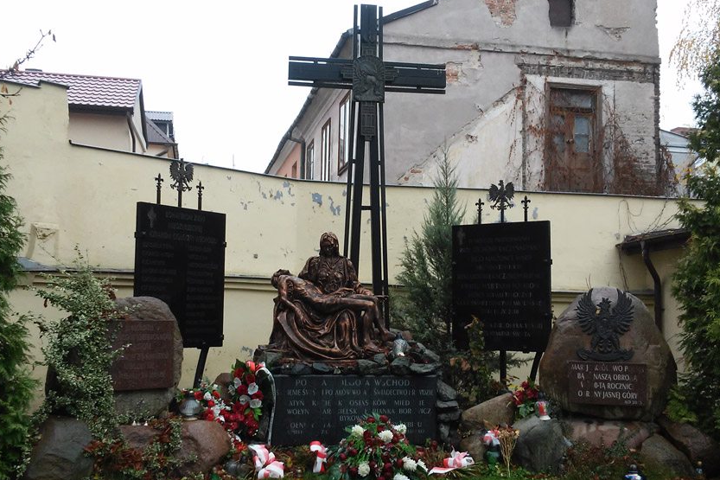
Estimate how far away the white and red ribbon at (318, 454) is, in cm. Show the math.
Endpoints: (317, 440), (321, 473)
Real size ≈ 32.5 cm
Size in the image = √((321 - 317)² + (473 - 440)²) = 33 px
Focal length ≈ 790 px
Depth = focal length · real size / size in the image = 790 · 32.5 / 33 = 778.0 cm
